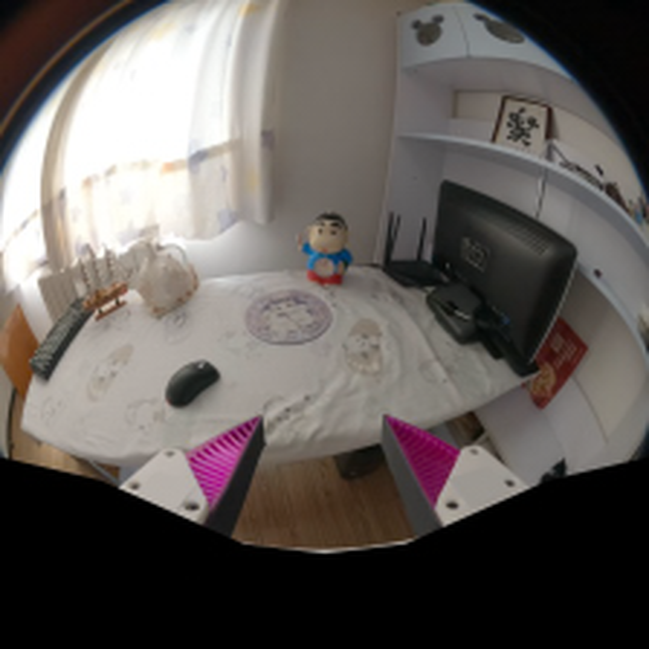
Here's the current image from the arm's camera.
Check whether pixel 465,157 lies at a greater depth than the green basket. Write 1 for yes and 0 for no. I'd need a view that shows the green basket, and this one doesn't.
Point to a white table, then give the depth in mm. 291,392, 474 millimetres
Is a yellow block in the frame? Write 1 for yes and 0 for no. 0
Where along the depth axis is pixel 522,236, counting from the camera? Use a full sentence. In this image, the depth of pixel 522,236 is roughly 411 millimetres.
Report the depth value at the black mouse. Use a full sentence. The distance from the camera to the black mouse is 432 millimetres.
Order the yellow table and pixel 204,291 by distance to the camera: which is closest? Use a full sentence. I can't tell, because I don't see any yellow table.
